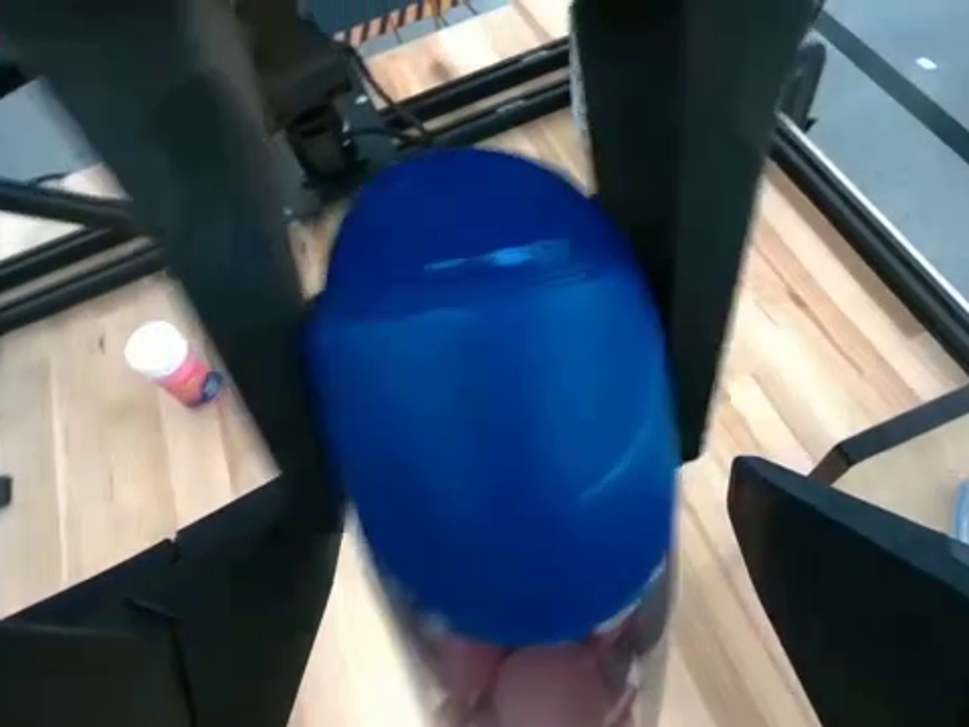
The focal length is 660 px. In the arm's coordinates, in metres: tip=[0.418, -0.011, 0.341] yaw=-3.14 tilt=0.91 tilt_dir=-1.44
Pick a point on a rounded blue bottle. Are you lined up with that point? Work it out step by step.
Rounded blue bottle: at (491, 364)
Spot straight below the gripper: (546, 479)
Gap right in the image ≈ -0.001 m
Gap up in the image ≈ -0.007 m (measured in the arm's xy plane; from this camera angle, the point appears above the landing spot)
Image right, in the arm's axes = (cos(yaw), sin(yaw)) = (cos(-3.14), sin(-3.14)) = (-1.000, -0.002)
Image up, in the arm's axes = (-sin(yaw), cos(yaw)) = (0.002, -1.000)
Move = gap right × image right + gap up × image up = -0.001 × (-1.000, -0.002) + (-0.007) × (0.002, -1.000) = (0.001, 0.007) m
Goal = tip + move = (0.418, -0.011) + (0.001, 0.007) = (0.419, -0.004) m
Distance to move = √(0.001² + 0.007²) = 0.007 m
Lined up (within 0.02 m)? 0.007 < 0.02, so yes
